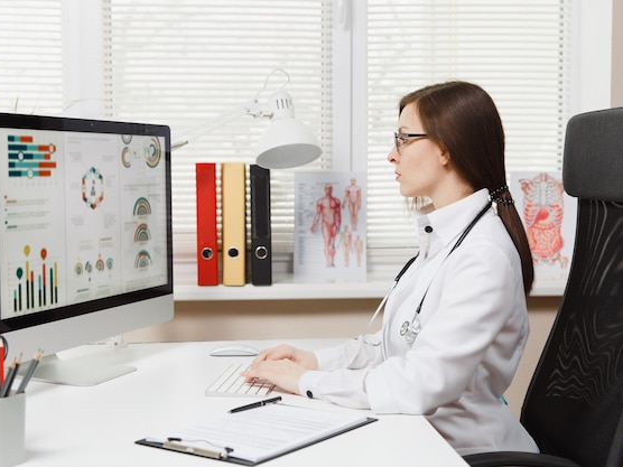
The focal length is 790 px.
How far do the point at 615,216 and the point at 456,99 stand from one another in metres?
0.39

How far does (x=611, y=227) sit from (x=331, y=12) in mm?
1386

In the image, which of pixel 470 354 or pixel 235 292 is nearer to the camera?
pixel 470 354

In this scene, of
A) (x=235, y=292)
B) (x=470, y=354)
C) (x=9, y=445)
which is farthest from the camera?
(x=235, y=292)

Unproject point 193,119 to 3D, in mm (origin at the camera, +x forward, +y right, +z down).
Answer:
(2550, -383, -371)

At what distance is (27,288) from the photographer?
4.72 ft

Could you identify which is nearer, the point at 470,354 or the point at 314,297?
the point at 470,354

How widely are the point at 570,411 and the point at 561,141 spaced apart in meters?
1.43

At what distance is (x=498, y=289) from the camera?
4.58 ft

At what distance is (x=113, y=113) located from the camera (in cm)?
252

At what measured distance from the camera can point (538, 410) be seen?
1.62m

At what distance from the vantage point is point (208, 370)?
66.4 inches

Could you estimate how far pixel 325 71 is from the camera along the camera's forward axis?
2590 mm

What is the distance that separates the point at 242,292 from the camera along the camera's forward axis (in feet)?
7.74

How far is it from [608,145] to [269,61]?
1.38 meters

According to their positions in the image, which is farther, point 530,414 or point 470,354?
point 530,414

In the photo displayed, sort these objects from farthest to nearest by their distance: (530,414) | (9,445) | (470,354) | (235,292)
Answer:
(235,292) → (530,414) → (470,354) → (9,445)

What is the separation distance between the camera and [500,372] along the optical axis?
150 centimetres

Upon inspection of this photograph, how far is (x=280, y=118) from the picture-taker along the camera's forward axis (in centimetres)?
207

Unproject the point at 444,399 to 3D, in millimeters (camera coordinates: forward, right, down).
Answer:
(1357, 229, 286)

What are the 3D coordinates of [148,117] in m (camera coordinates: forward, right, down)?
(2.53, -0.53, -0.38)

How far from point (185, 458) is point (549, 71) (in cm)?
206

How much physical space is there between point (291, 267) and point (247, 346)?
2.45 feet
